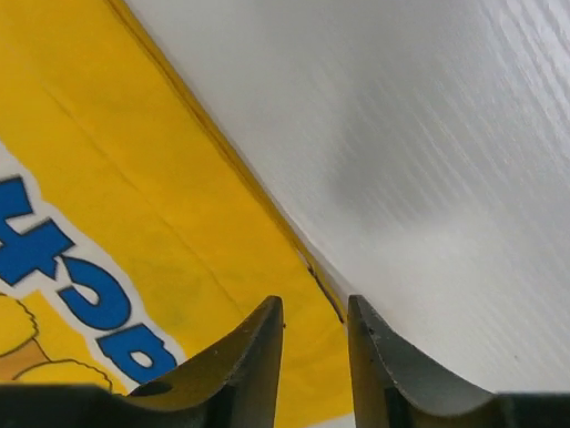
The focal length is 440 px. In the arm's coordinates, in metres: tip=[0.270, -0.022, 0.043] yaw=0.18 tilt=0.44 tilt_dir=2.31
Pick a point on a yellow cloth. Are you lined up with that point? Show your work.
Yellow cloth: pixel (74, 97)
Spot straight below the gripper: (334, 253)
Error right in the picture ~ -0.102 m
Error up in the picture ~ 0.058 m
Picture right, in the arm's axes = (cos(yaw), sin(yaw)) = (cos(0.18), sin(0.18)) = (0.984, 0.179)
Picture up, in the arm's axes = (-sin(yaw), cos(yaw)) = (-0.179, 0.984)
Move = error right * picture right + error up * picture up = -0.102 * (0.984, 0.179) + 0.058 * (-0.179, 0.984) = (-0.111, 0.039) m
Goal = tip + move = (0.270, -0.022) + (-0.111, 0.039) = (0.159, 0.017) m
Length of the move = sqrt((-0.111)**2 + 0.039**2) = 0.118 m
Lined up (within 0.02 m)? 0.118 >= 0.02, so no
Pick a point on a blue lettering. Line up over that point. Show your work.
Blue lettering: pixel (26, 252)
Spot straight below the gripper: (334, 253)
Error right in the picture ~ -0.158 m
Error up in the picture ~ -0.020 m
Picture right, in the arm's axes = (cos(yaw), sin(yaw)) = (cos(0.18), sin(0.18)) = (0.984, 0.179)
Picture up, in the arm's axes = (-sin(yaw), cos(yaw)) = (-0.179, 0.984)
Move = error right * picture right + error up * picture up = -0.158 * (0.984, 0.179) + (-0.020) * (-0.179, 0.984) = (-0.152, -0.048) m
Goal = tip + move = (0.270, -0.022) + (-0.152, -0.048) = (0.118, -0.070) m
Length of the move = sqrt((-0.152)**2 + (-0.048)**2) = 0.159 m
Lined up before moving (within 0.02 m)? 0.159 >= 0.02, so no
